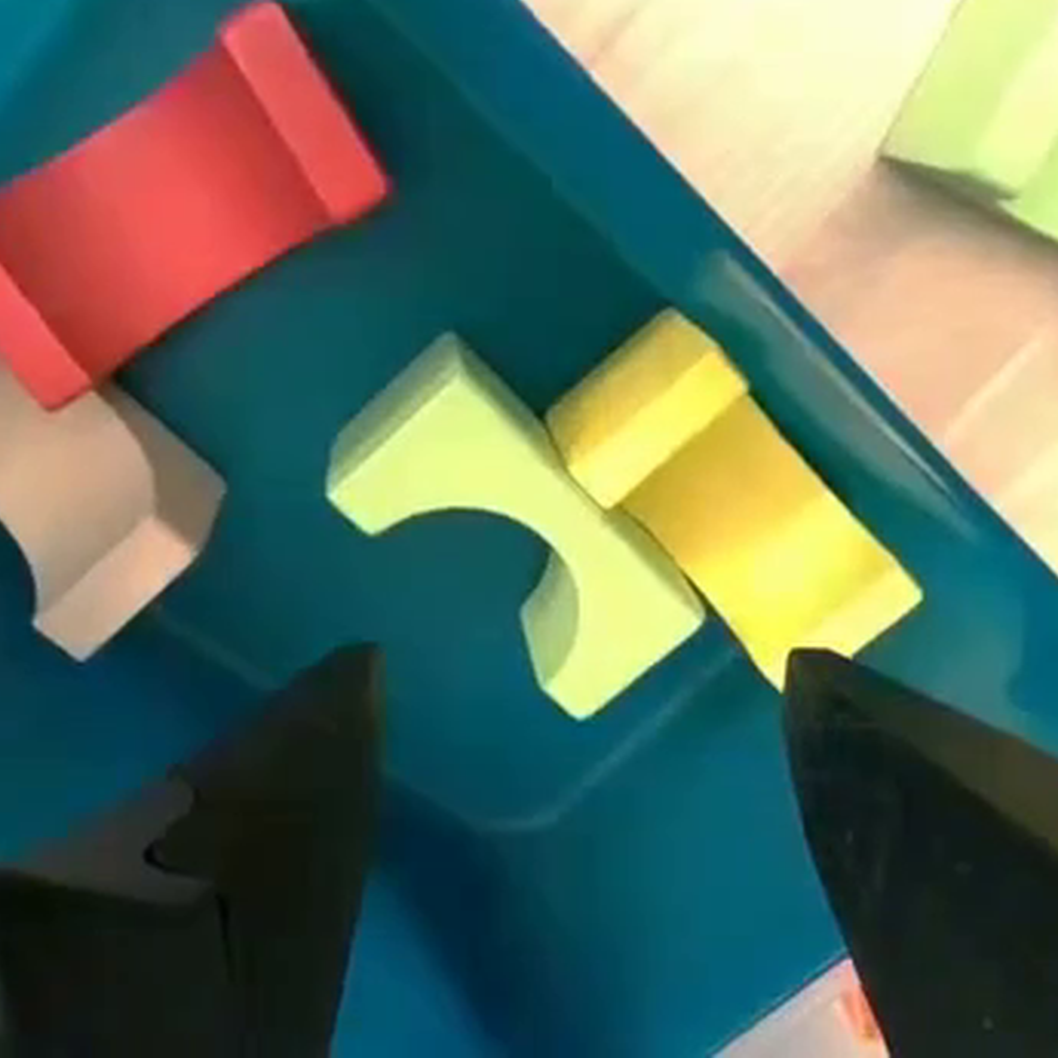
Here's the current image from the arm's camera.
- Suppose a toss meant for the yellow block seen at (667, 381) hit the beige arch block seen at (102, 495) instead. Did it go wide to the right or left of the target, as seen by the camera?
[a] left
[b] right
- a
- If a push sent the red arch block seen at (81, 259) sliding away from the yellow block seen at (667, 381), which direction would it head from the camera's viewpoint, left or right?
[a] right
[b] left
- b
- If you crop this photo from the top edge downward, is the beige arch block seen at (102, 495) the last of the two to be cut away, compared with the red arch block seen at (81, 259)?
[a] yes
[b] no
- a
- If this photo were placed immediately to the right of another photo, would the beige arch block seen at (102, 495) be closer to the join than to this photo's outer edge?
[a] no
[b] yes
- b
